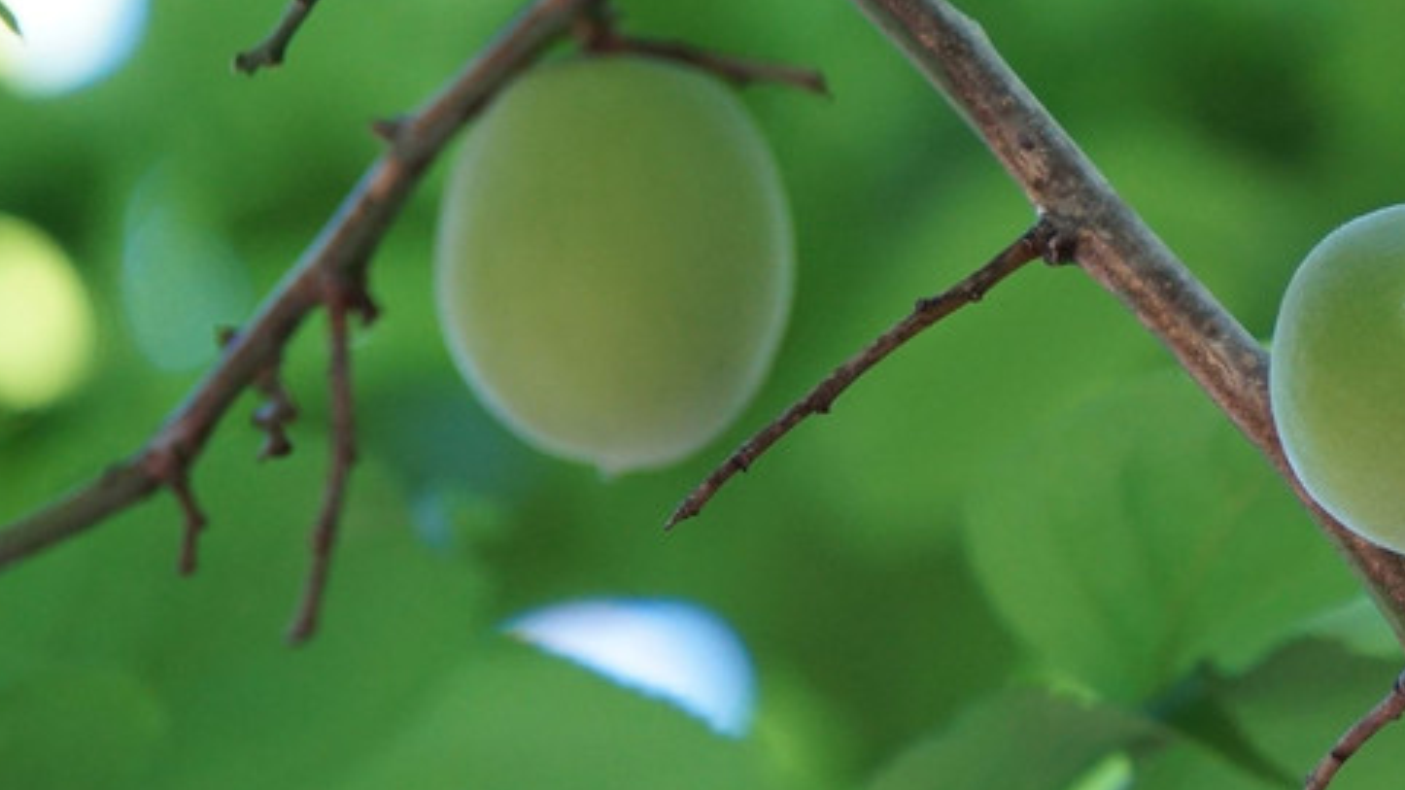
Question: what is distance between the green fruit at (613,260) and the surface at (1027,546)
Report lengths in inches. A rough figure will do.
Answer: 2

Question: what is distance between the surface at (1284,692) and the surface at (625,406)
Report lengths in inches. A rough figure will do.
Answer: 3

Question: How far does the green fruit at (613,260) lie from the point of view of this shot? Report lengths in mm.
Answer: 378

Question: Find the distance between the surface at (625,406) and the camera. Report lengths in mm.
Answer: 383

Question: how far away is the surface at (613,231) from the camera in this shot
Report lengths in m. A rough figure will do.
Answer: 0.38

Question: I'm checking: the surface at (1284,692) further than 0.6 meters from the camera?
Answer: No

